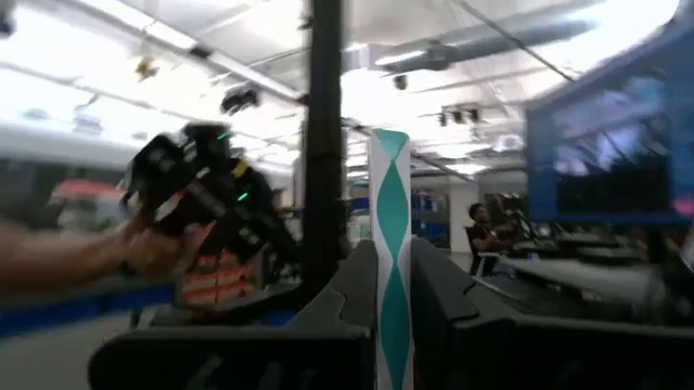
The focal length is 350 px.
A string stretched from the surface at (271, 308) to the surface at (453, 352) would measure 56.5 centimetres.
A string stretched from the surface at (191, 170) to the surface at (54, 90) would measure 396.4 centimetres.
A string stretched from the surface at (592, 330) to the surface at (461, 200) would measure 461.1 centimetres.
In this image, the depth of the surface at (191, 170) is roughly 44.9 centimetres.
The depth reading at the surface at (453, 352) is 6.3 centimetres.
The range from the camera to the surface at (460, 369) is 6.1 centimetres.
